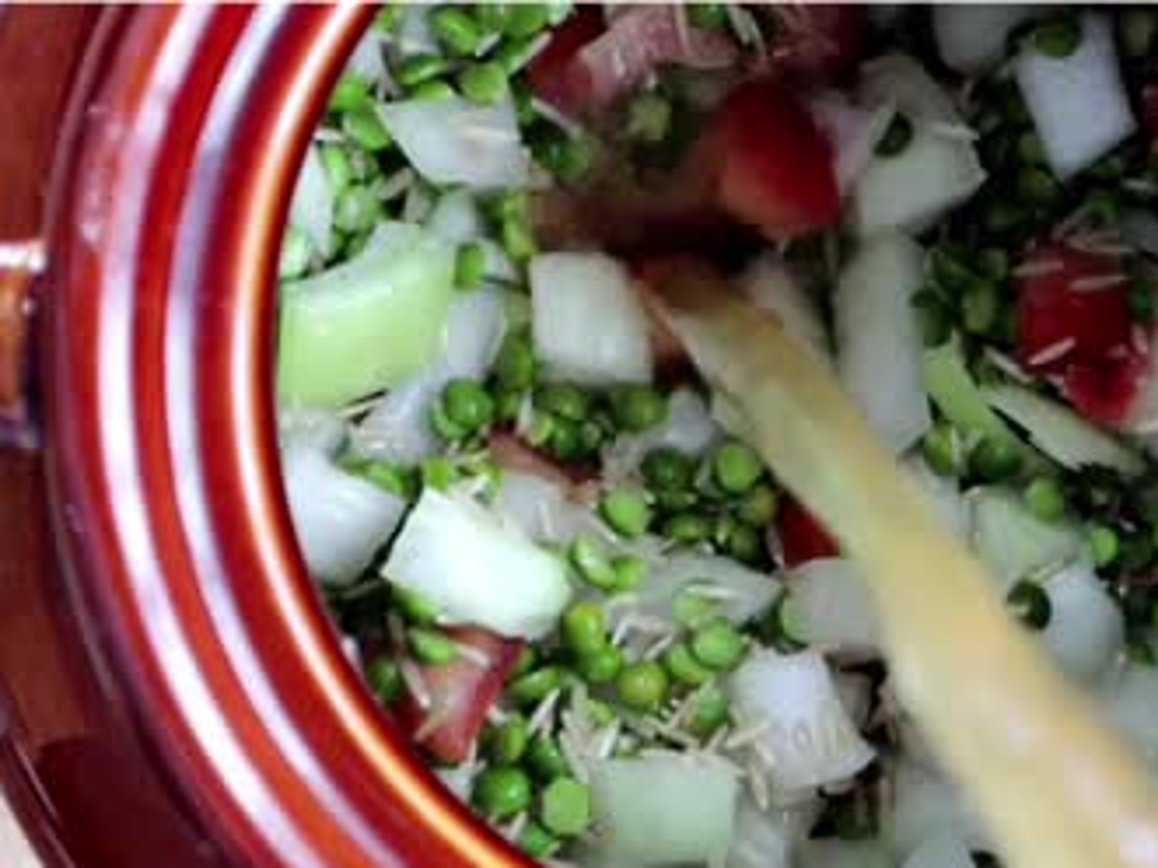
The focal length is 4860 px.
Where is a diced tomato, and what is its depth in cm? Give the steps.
Position in the image: (1082, 330)
Edge pixels: (1047, 243), (1117, 421)
Size in the image = sqrt((1117 - 1047)**2 + (421 - 243)**2) = 191 px
Real size ~ 2.5 cm
Distance = focal length * real size / size in the image = 4860 * 2.5 / 191 = 63.6 cm
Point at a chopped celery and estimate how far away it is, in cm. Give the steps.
Position in the image: (365, 320)
Edge pixels: (281, 397), (446, 246)
Size in the image = sqrt((446 - 281)**2 + (397 - 246)**2) = 224 px
Real size ~ 2.8 cm
Distance = focal length * real size / size in the image = 4860 * 2.8 / 224 = 60.8 cm
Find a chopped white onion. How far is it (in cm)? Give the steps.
Position in the image: (883, 337)
Edge pixels: (872, 239), (893, 449)
Size in the image = sqrt((893 - 872)**2 + (449 - 239)**2) = 211 px
Real size ~ 2.8 cm
Distance = focal length * real size / size in the image = 4860 * 2.8 / 211 = 64.5 cm
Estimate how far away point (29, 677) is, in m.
0.571
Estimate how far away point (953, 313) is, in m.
0.651
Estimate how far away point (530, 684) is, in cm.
63.3
